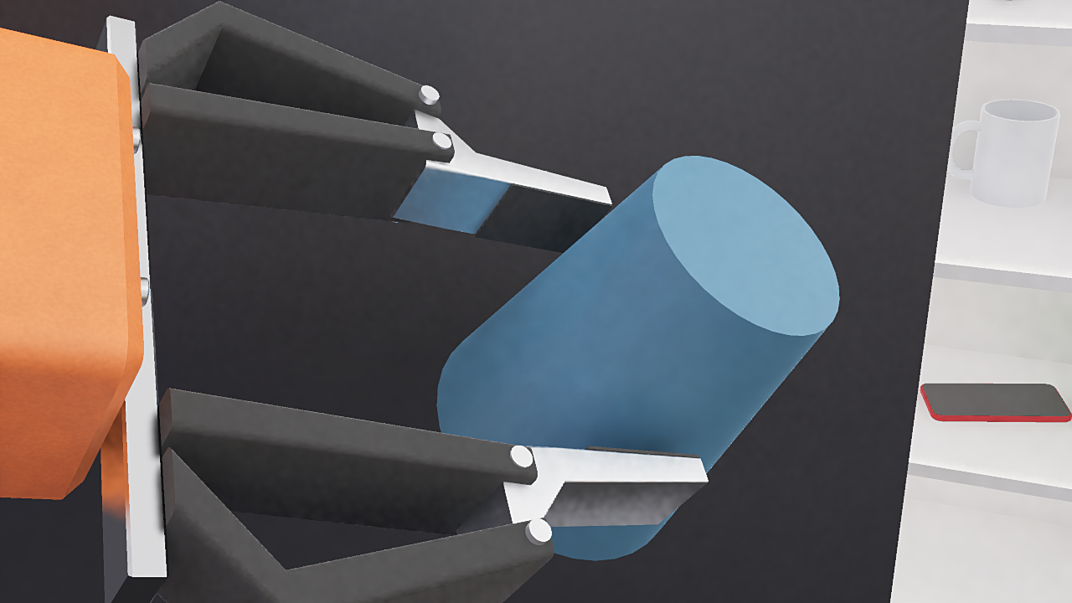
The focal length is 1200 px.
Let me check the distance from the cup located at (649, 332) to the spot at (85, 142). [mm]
The distance separating the cup located at (649, 332) and the spot at (85, 142) is roughly 112 millimeters.

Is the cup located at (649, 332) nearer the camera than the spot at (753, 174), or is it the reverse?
Comparing the cup located at (649, 332) and the spot at (753, 174), the smaller distance from the camera belongs to the cup located at (649, 332).

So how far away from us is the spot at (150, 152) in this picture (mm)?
The spot at (150, 152) appears at a camera distance of 236 millimeters.

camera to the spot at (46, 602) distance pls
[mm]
The spot at (46, 602) is at a depth of 490 millimeters.

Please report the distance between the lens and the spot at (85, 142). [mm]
Measured from the camera, the spot at (85, 142) is 199 millimeters away.

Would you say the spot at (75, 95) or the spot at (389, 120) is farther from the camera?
Measured from the camera, the farther of the spot at (75, 95) and the spot at (389, 120) is the spot at (389, 120).

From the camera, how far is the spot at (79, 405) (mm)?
The distance from the camera to the spot at (79, 405) is 184 millimeters.

